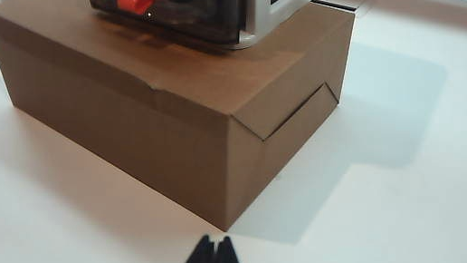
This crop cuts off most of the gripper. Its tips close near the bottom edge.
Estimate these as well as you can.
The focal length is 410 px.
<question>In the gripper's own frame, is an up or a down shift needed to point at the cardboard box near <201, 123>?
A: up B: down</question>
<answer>B</answer>
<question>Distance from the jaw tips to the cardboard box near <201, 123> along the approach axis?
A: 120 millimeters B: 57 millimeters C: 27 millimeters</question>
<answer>A</answer>
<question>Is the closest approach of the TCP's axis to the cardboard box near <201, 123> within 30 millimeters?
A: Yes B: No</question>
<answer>B</answer>
